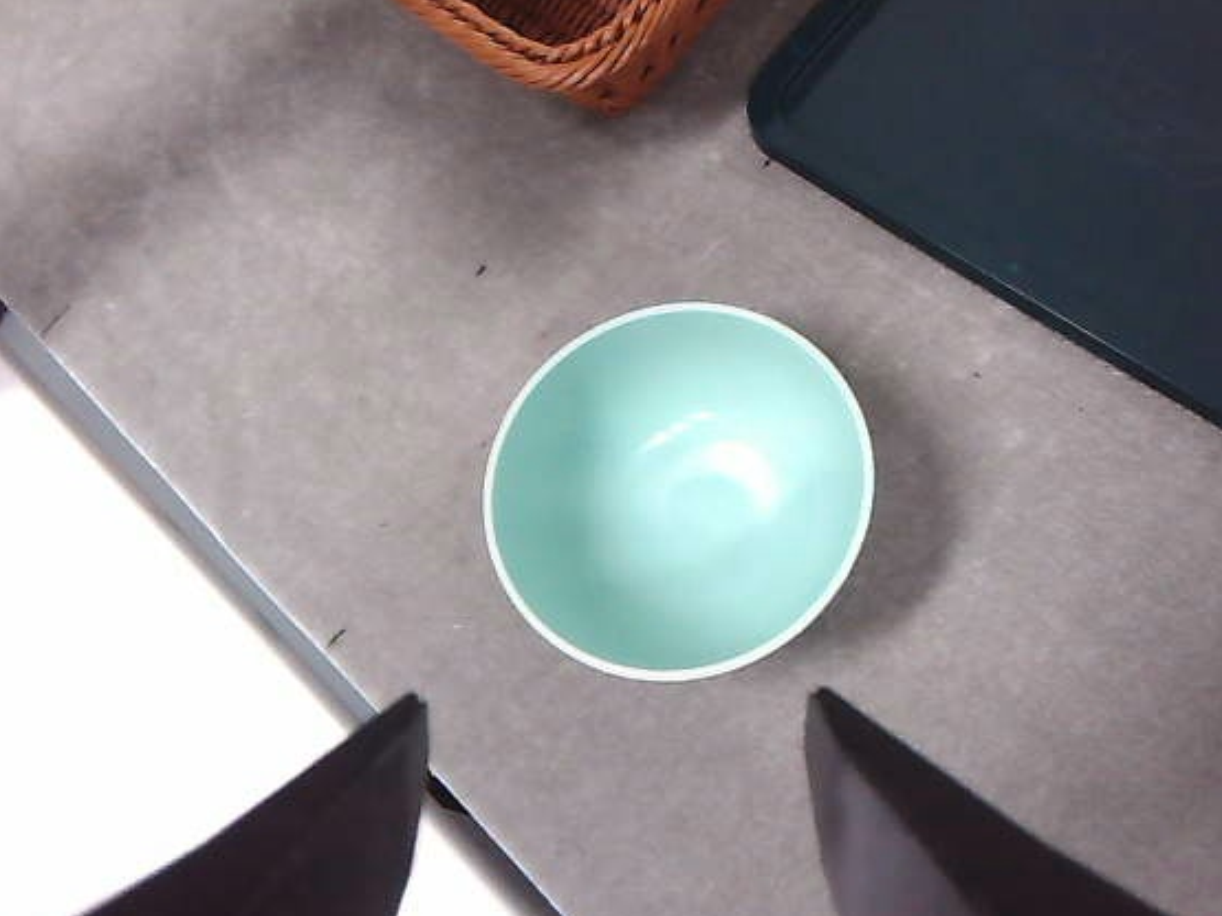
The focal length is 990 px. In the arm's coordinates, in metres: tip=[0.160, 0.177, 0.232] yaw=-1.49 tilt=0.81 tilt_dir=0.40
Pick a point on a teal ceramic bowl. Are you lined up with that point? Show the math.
Teal ceramic bowl: pixel (679, 487)
Going straight down, the gripper lands at: (818, 827)
Gap right in the picture ~ -0.041 m
Gap up in the picture ~ 0.116 m
Picture right, in the arm's axes = (cos(yaw), sin(yaw)) = (cos(-1.49), sin(-1.49)) = (0.081, -0.997)
Picture up, in the arm's axes = (-sin(yaw), cos(yaw)) = (0.997, 0.081)
Move = gap right * picture right + gap up * picture up = -0.041 * (0.081, -0.997) + 0.116 * (0.997, 0.081) = (0.112, 0.050) m
Goal = tip + move = (0.160, 0.177) + (0.112, 0.050) = (0.272, 0.227) m
Distance to move = sqrt(0.112**2 + 0.050**2) = 0.123 m
Lined up (within 0.02 m)? 0.123 >= 0.02, so no
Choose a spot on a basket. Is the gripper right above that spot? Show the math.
Basket: pixel (597, 38)
Going straight down, the gripper lands at: (818, 827)
Gap right in the picture ~ -0.050 m
Gap up in the picture ~ 0.258 m
Picture right, in the arm's axes = (cos(yaw), sin(yaw)) = (cos(-1.49), sin(-1.49)) = (0.081, -0.997)
Picture up, in the arm's axes = (-sin(yaw), cos(yaw)) = (0.997, 0.081)
Move = gap right * picture right + gap up * picture up = -0.050 * (0.081, -0.997) + 0.258 * (0.997, 0.081) = (0.253, 0.071) m
Goal = tip + move = (0.160, 0.177) + (0.253, 0.071) = (0.413, 0.248) m
Distance to move = sqrt(0.253**2 + 0.071**2) = 0.263 m
Lined up (within 0.02 m)? 0.263 >= 0.02, so no
